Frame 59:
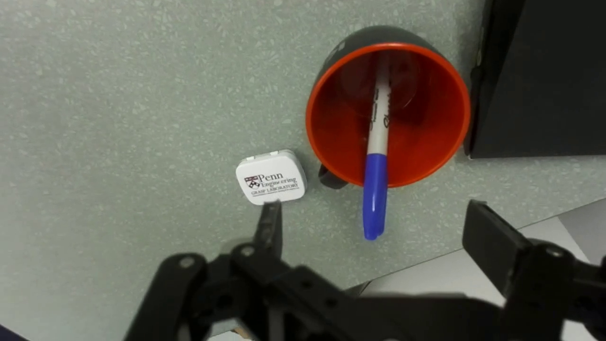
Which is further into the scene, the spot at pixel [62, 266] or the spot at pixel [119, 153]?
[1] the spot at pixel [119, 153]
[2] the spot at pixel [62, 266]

[2] the spot at pixel [62, 266]

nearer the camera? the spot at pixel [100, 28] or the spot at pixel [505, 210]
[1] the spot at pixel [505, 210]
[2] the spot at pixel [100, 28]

[2] the spot at pixel [100, 28]

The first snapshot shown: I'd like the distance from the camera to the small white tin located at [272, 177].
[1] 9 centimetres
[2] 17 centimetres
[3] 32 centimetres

[3] 32 centimetres

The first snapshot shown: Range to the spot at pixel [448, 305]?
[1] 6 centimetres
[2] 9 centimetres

[2] 9 centimetres

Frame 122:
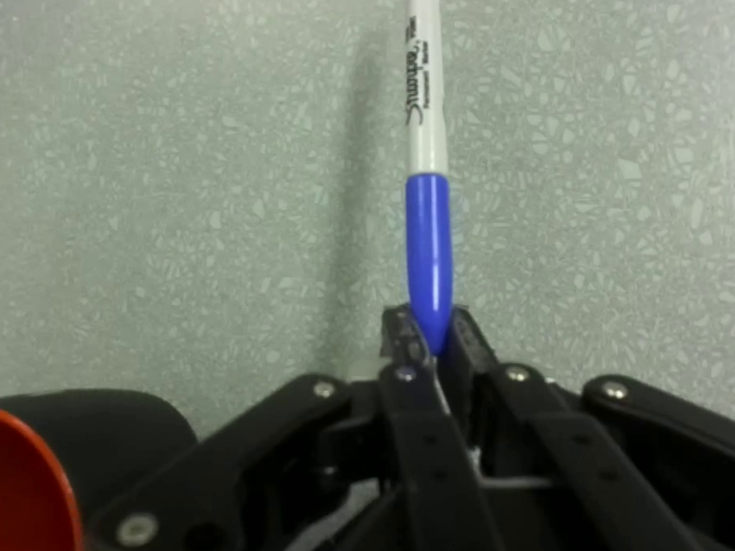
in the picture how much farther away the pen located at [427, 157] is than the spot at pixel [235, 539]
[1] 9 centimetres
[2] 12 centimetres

[1] 9 centimetres

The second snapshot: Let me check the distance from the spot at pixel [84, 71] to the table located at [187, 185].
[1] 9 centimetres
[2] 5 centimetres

[1] 9 centimetres

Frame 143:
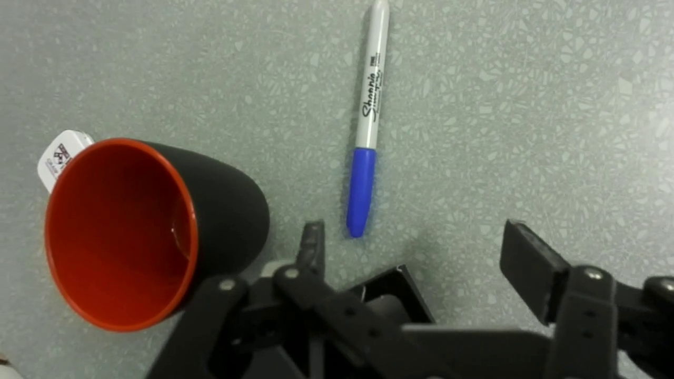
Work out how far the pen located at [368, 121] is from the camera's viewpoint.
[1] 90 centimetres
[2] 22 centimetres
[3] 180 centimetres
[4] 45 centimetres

[2] 22 centimetres

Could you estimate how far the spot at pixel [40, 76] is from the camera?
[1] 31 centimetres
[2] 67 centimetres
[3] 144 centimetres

[1] 31 centimetres

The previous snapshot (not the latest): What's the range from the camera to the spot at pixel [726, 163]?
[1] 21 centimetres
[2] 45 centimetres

[1] 21 centimetres

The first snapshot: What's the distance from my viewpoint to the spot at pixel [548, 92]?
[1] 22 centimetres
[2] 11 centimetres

[1] 22 centimetres

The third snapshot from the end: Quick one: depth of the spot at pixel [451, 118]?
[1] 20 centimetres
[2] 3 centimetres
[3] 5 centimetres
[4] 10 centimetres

[1] 20 centimetres

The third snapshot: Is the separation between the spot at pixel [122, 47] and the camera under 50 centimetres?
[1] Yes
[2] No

[1] Yes

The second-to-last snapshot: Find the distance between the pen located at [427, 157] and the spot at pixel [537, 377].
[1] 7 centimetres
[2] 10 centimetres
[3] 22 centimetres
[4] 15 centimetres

[1] 7 centimetres

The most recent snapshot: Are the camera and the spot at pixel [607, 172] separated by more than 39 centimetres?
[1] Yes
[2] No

[2] No

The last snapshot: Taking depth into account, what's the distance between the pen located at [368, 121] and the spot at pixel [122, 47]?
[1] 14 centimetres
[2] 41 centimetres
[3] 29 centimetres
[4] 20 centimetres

[4] 20 centimetres

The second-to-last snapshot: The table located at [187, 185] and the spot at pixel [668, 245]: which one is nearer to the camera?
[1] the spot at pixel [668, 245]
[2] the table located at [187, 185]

[1] the spot at pixel [668, 245]

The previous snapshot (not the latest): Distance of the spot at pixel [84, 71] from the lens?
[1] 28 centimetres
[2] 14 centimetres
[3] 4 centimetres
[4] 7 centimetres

[1] 28 centimetres

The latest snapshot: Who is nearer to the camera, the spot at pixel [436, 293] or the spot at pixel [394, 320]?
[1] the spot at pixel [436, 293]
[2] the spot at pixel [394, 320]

[2] the spot at pixel [394, 320]

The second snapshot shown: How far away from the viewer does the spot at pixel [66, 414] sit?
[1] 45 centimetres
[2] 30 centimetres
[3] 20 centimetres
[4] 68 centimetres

[3] 20 centimetres

